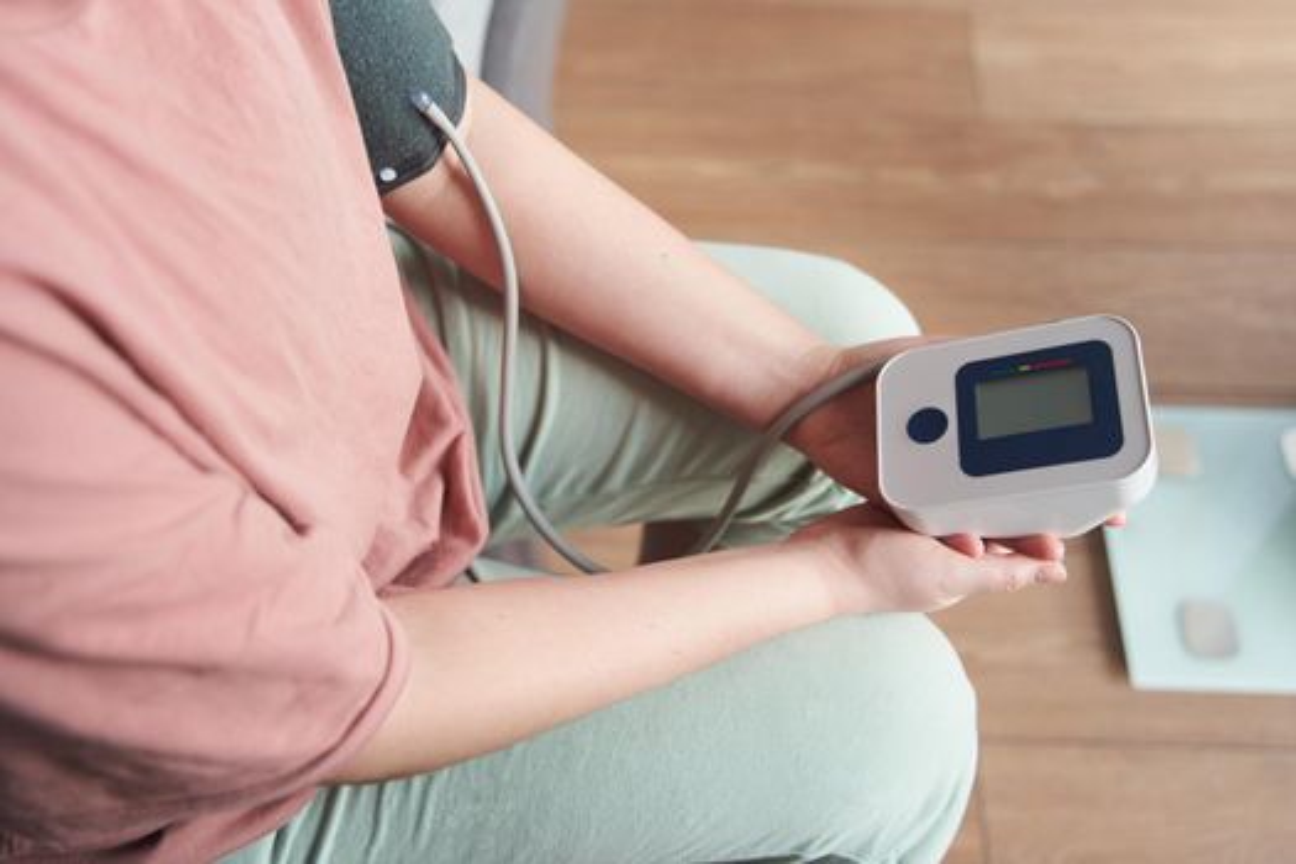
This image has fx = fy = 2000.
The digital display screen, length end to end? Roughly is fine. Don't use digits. Fifty-six millimetres
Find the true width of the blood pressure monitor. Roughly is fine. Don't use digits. One hundred thirty-two millimetres
